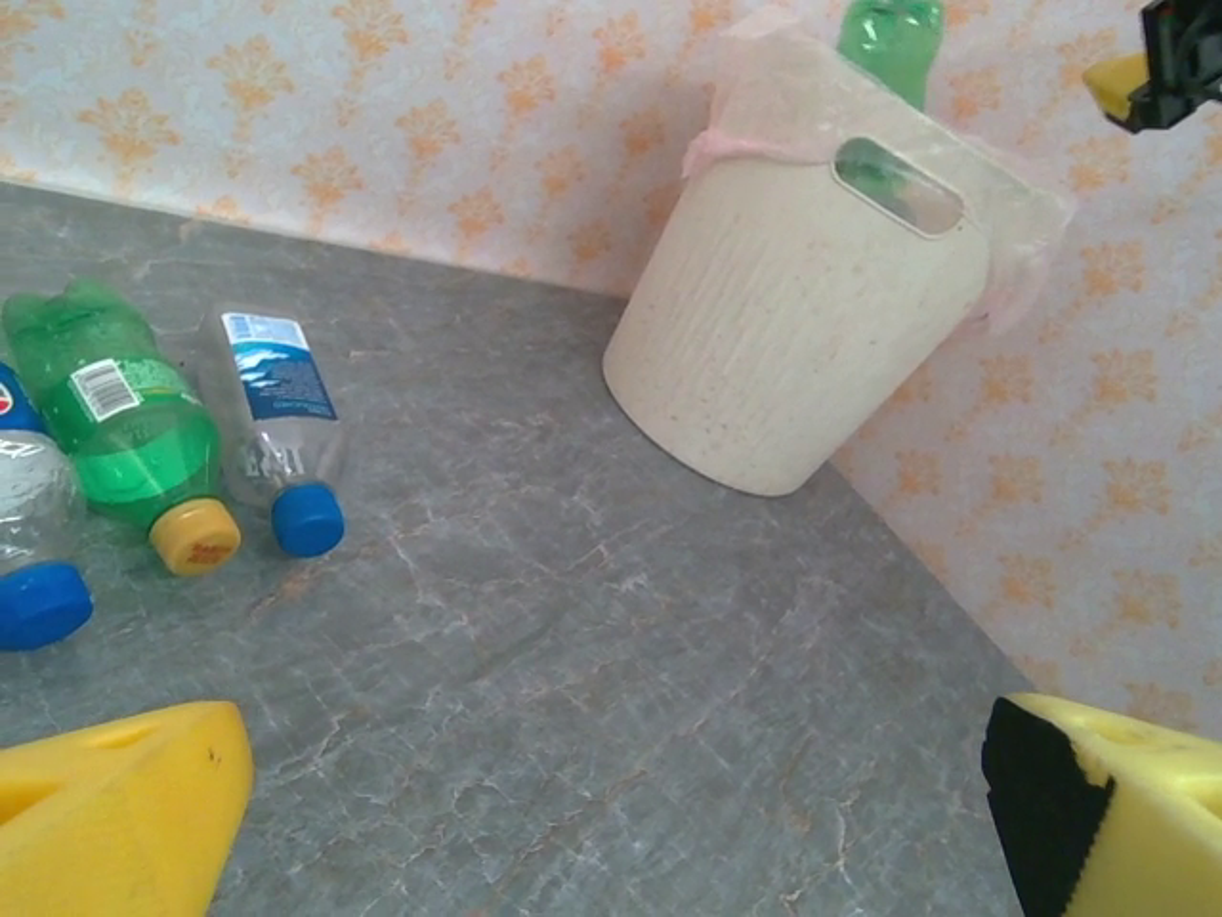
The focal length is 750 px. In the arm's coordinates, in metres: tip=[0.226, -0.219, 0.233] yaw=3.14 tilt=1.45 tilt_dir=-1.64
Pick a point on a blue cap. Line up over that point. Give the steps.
Blue cap: pixel (42, 606)
Going straight down, the gripper lands: below the picture
Error right in the picture ≈ -0.124 m
Error up in the picture ≈ 0.129 m
Picture right, in the arm's axes = (cos(yaw), sin(yaw)) = (cos(3.14), sin(3.14)) = (-1.000, 0.002)
Picture up, in the arm's axes = (-sin(yaw), cos(yaw)) = (-0.002, -1.000)
Move = error right × picture right + error up × picture up = -0.124 × (-1.000, 0.002) + 0.129 × (-0.002, -1.000) = (0.124, -0.129) m
Target = tip + move = (0.226, -0.219) + (0.124, -0.129) = (0.350, -0.348) m
Distance to move = √(0.124² + (-0.129)²) = 0.179 m
Lined up already (within 0.02 m)? 0.179 ≥ 0.02, so no
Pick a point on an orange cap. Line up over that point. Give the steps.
Orange cap: pixel (195, 537)
Going straight down, the gripper lands: below the picture
Error right in the picture ≈ -0.092 m
Error up in the picture ≈ 0.171 m
Picture right, in the arm's axes = (cos(yaw), sin(yaw)) = (cos(3.14), sin(3.14)) = (-1.000, 0.002)
Picture up, in the arm's axes = (-sin(yaw), cos(yaw)) = (-0.002, -1.000)
Move = error right × picture right + error up × picture up = -0.092 × (-1.000, 0.002) + 0.171 × (-0.002, -1.000) = (0.092, -0.171) m
Target = tip + move = (0.226, -0.219) + (0.092, -0.171) = (0.318, -0.390) m
Distance to move = √(0.092² + (-0.171)²) = 0.194 m
Lined up already (within 0.02 m)? 0.194 ≥ 0.02, so no
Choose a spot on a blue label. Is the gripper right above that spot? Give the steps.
Blue label: pixel (291, 381)
Going straight down, the gripper lands: below the picture
Error right in the picture ≈ -0.095 m
Error up in the picture ≈ 0.274 m
Picture right, in the arm's axes = (cos(yaw), sin(yaw)) = (cos(3.14), sin(3.14)) = (-1.000, 0.002)
Picture up, in the arm's axes = (-sin(yaw), cos(yaw)) = (-0.002, -1.000)
Move = error right × picture right + error up × picture up = -0.095 × (-1.000, 0.002) + 0.274 × (-0.002, -1.000) = (0.094, -0.274) m
Target = tip + move = (0.226, -0.219) + (0.094, -0.274) = (0.320, -0.493) m
Distance to move = √(0.094² + (-0.274)²) = 0.290 m
Lined up (within 0.02 m)? 0.290 ≥ 0.02, so no
